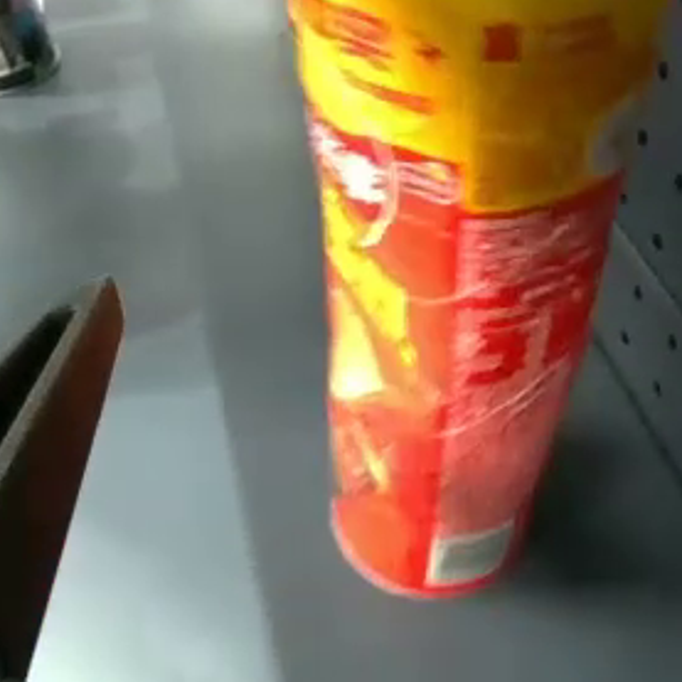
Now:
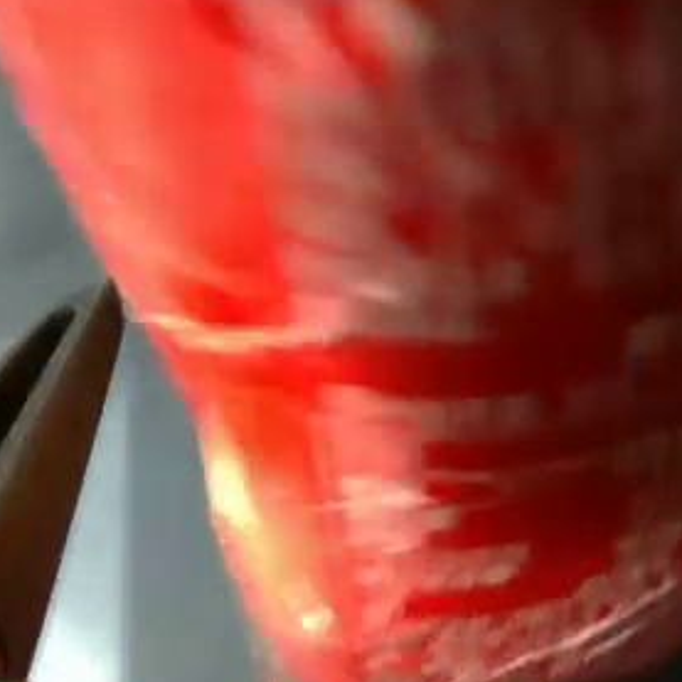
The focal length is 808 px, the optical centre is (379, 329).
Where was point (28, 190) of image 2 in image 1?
[54, 253]
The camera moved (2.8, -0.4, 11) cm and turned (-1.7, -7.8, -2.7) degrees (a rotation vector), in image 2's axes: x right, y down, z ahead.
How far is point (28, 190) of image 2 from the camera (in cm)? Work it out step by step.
Same point in image 1: (54, 253)
Lens distortion: small
Corrected for the turn = (54, 253) rotated by (1.7, 7.8, 2.7) degrees = (179, 220)
Disparity in x = 179 - 28 = 151 px
Pixels from centre = 179 - 379 = -200 px
Depth = (focal length · move right - pixels from centre · move ahead) / disparity = (808 · 2.8 - (-200) · 11) / 151 = (2262.4 - (-2200)) / 151 = 4462.4 / 151 = 29.6 cm
